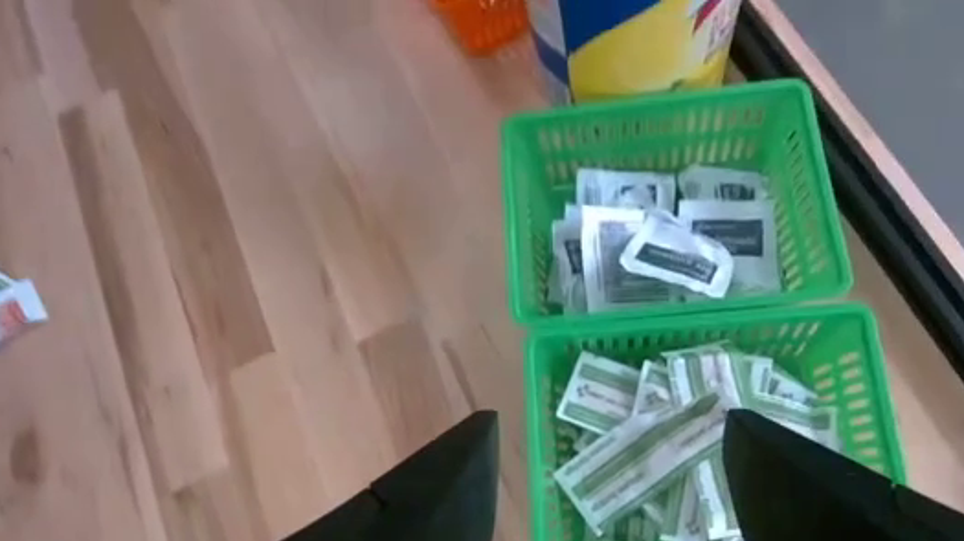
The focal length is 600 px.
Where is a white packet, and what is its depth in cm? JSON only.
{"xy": [672, 255], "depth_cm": 28.5}
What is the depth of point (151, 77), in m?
0.400
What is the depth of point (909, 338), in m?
0.306
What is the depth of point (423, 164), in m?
0.362
